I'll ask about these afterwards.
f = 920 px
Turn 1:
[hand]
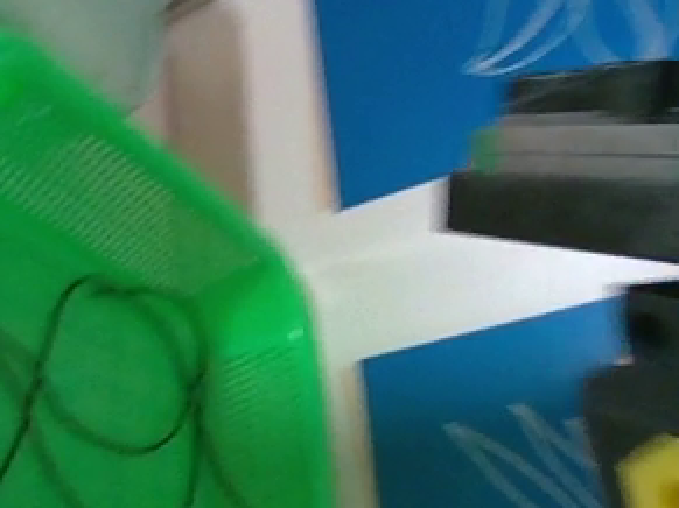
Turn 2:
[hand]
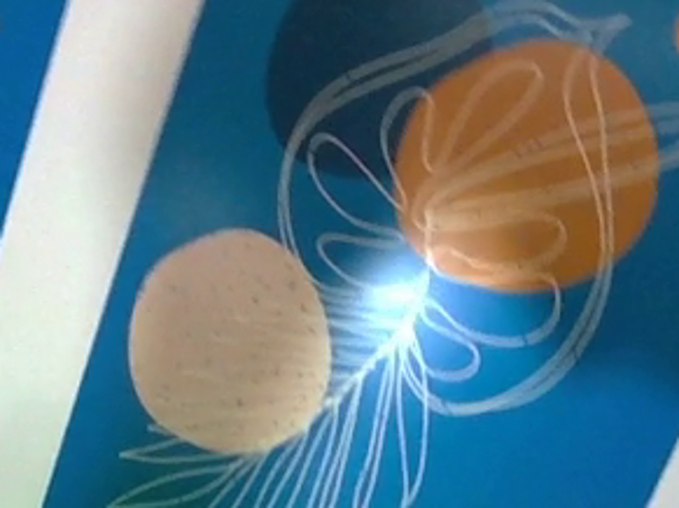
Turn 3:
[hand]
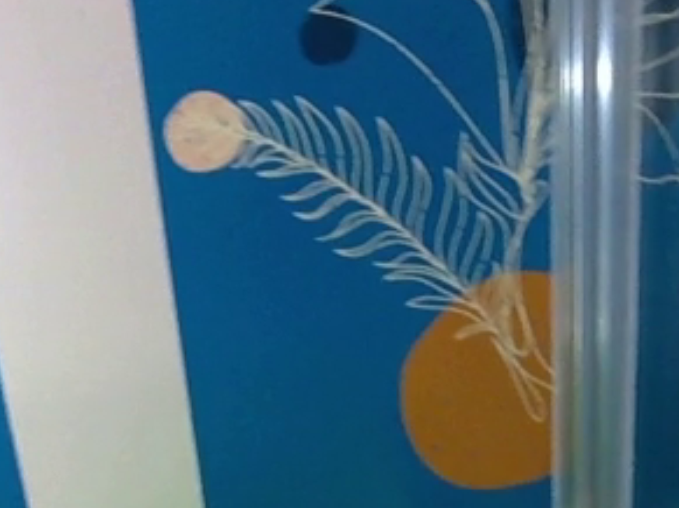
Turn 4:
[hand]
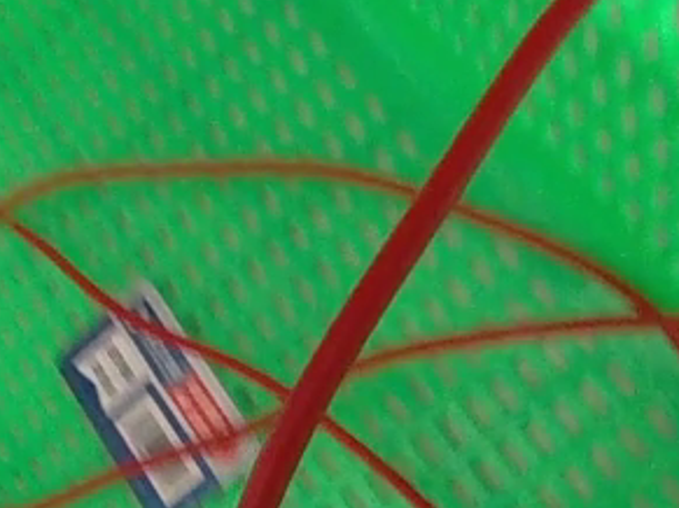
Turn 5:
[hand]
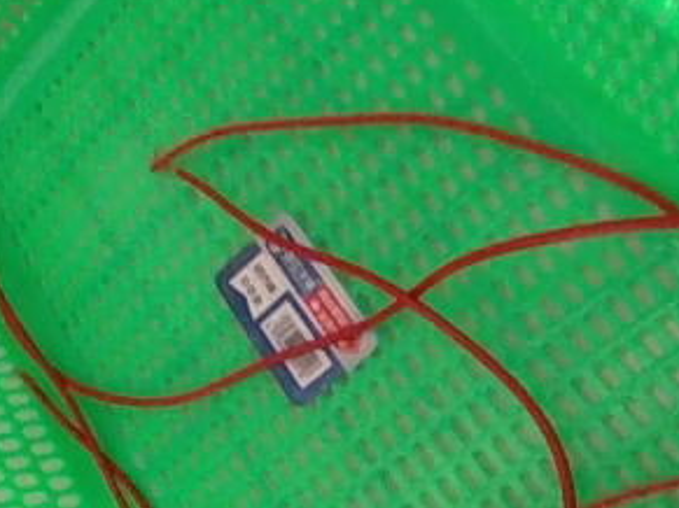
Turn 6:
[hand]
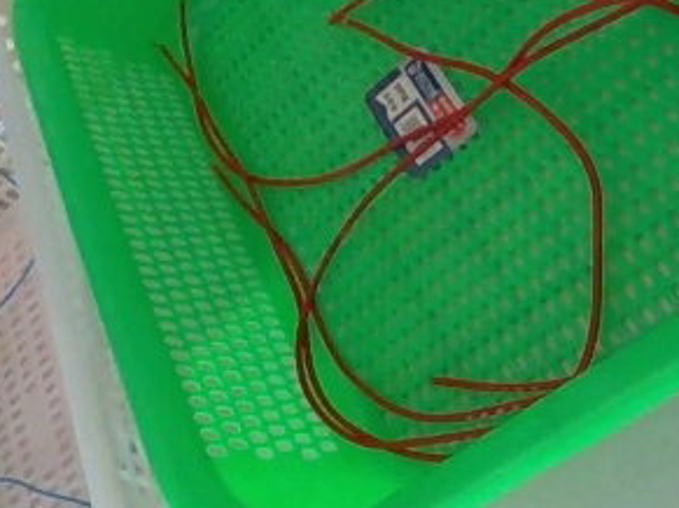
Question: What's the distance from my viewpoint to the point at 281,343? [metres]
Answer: 0.399 m

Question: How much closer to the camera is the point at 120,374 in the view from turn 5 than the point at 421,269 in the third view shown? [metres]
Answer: 0.307 m

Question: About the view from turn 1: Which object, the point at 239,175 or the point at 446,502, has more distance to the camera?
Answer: the point at 239,175

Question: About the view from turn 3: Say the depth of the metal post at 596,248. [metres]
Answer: 0.613 m

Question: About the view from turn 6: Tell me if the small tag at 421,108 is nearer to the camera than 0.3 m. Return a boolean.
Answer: false

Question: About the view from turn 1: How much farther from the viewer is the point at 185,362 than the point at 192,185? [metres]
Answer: 0.102 m

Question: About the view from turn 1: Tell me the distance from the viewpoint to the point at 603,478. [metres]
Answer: 0.124 m

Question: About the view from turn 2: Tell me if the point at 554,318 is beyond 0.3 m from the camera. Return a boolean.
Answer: true

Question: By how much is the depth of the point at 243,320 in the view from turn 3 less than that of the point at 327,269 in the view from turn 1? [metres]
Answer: 0.114 m

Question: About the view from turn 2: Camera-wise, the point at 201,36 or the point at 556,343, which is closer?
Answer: the point at 556,343

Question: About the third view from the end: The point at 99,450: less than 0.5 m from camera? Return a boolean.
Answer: true

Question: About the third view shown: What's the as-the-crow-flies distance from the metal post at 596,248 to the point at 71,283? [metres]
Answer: 0.338 m

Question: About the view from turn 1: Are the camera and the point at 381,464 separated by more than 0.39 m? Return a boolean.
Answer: true

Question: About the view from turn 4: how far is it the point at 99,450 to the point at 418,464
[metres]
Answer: 0.082 m

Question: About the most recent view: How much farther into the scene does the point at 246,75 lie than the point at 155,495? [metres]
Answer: 0.135 m

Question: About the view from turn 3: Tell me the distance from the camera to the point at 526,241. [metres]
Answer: 0.630 m

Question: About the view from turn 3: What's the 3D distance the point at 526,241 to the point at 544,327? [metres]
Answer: 0.063 m

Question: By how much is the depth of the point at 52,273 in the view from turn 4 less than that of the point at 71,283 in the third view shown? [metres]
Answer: 0.345 m

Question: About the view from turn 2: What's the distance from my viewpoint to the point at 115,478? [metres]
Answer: 0.712 m

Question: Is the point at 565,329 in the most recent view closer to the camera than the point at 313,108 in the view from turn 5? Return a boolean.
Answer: false

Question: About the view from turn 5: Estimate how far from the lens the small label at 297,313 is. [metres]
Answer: 0.288 m

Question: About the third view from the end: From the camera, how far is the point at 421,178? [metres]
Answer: 0.214 m

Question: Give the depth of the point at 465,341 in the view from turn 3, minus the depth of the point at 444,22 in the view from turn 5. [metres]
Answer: 0.355 m

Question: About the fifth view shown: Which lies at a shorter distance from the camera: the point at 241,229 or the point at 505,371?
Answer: the point at 505,371

